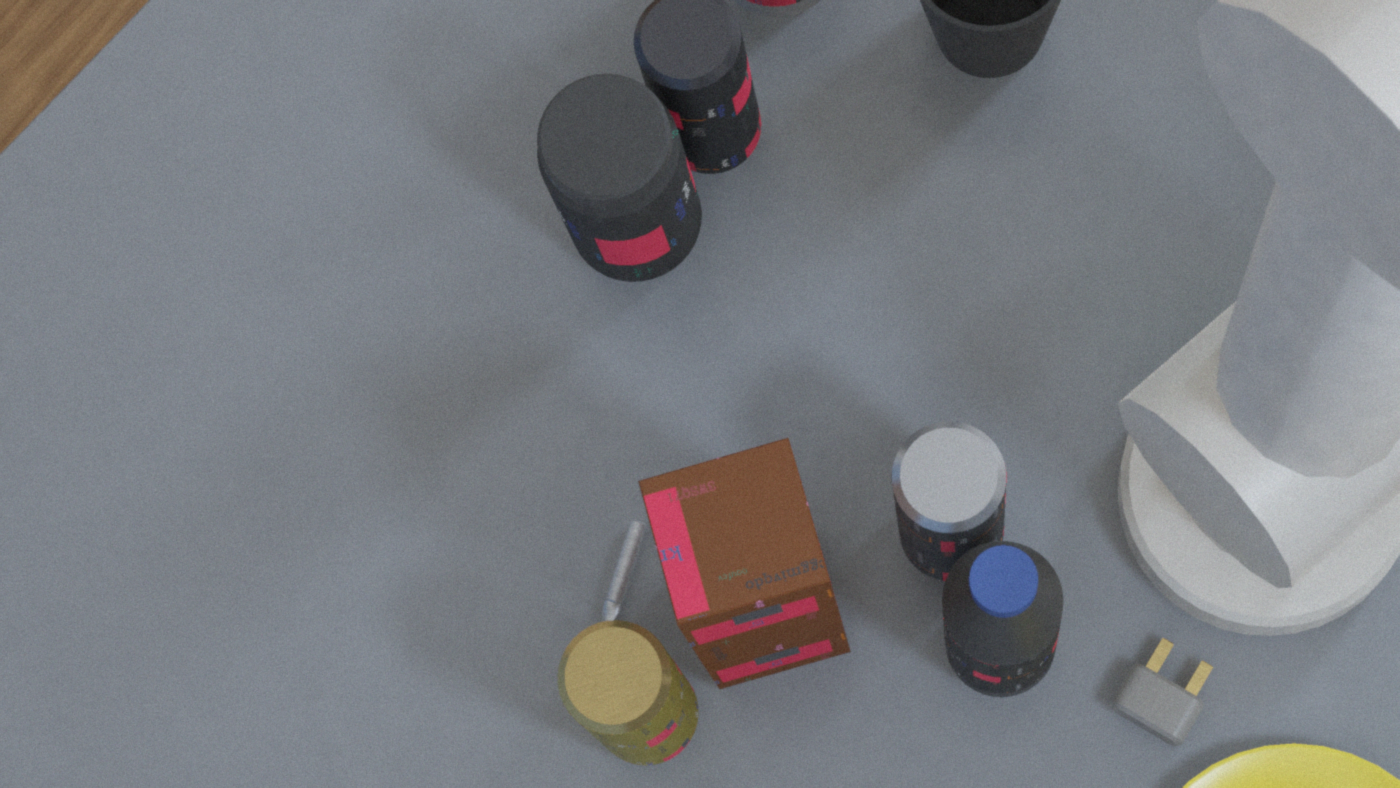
What is the depth value of the jar at column 619, row 177? Answer: The camera is 4.3 feet from the jar at column 619, row 177.
Camera-to-can at column 701, row 79 range? Answer: Looks like 4.3 feet.
Has point column 816, row 455 got more than 3 feet of space between it and the camera? Yes or no? Answer: Yes
Where along the depth axis is the charger at column 1160, row 698, counting from the camera? Answer: Somewhere near 4.3 feet.
Could you estimate how far point column 485, row 737 is from the camera? Answer: It's about 4.5 feet away.
what depth is point column 590, row 214 at Answer: Looks like 4.3 feet.
Judge whether point column 257, row 181 lies more than 3.4 feet away from the camera. Yes or no? Answer: Yes
